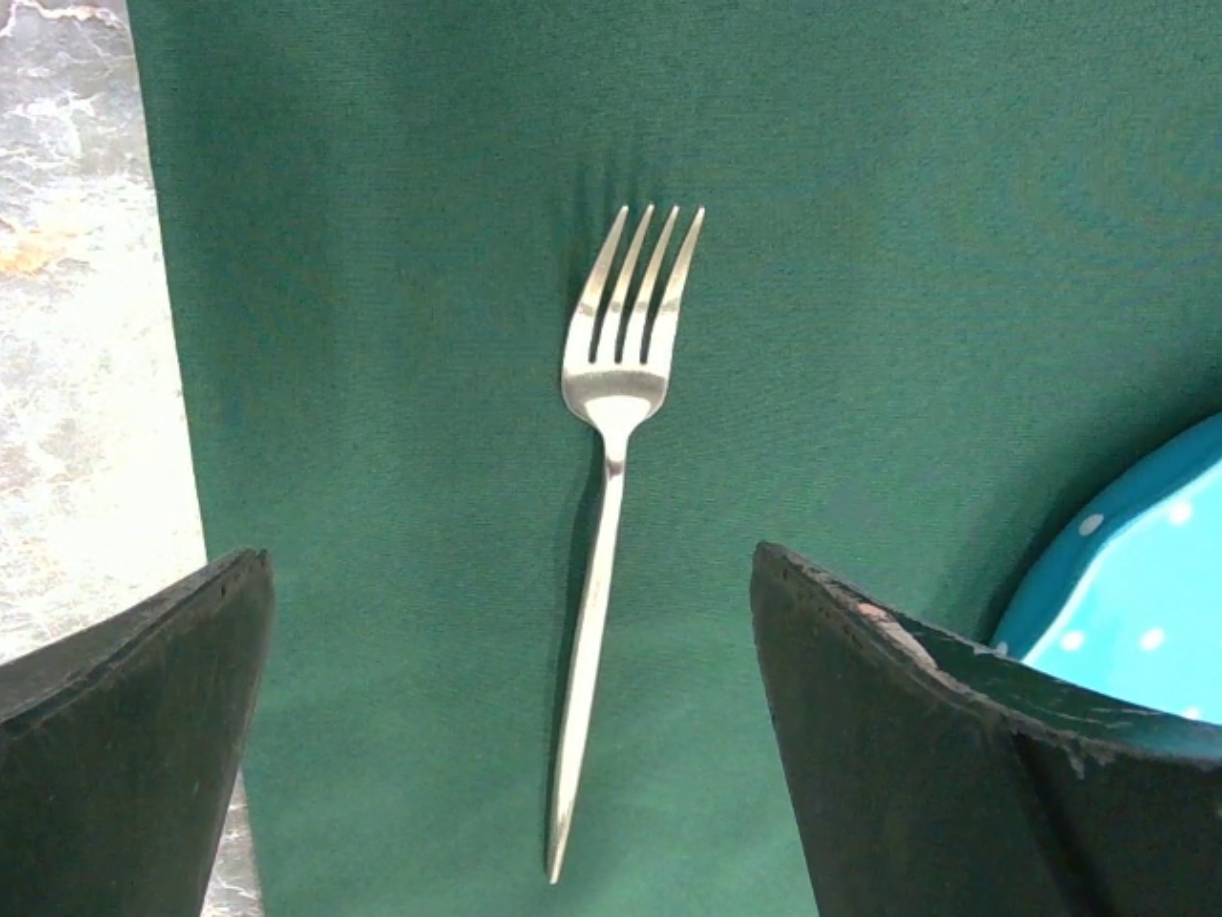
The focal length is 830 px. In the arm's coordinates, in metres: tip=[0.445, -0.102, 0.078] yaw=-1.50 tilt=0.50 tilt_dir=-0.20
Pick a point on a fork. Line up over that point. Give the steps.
Fork: pixel (615, 363)
Spot straight below the gripper: (474, 439)
Gap right in the image ~ 0.034 m
Gap up in the image ~ 0.019 m
Image right, in the arm's axes = (cos(yaw), sin(yaw)) = (cos(-1.50), sin(-1.50)) = (0.071, -0.997)
Image up, in the arm's axes = (-sin(yaw), cos(yaw)) = (0.997, 0.071)
Move = gap right * image right + gap up * image up = 0.034 * (0.071, -0.997) + 0.019 * (0.997, 0.071) = (0.021, -0.033) m
Goal = tip + move = (0.445, -0.102) + (0.021, -0.033) = (0.466, -0.135) m
Distance to move = sqrt(0.021**2 + (-0.033)**2) = 0.039 m
Lined up to begin with (within 0.02 m)? 0.039 >= 0.02, so no
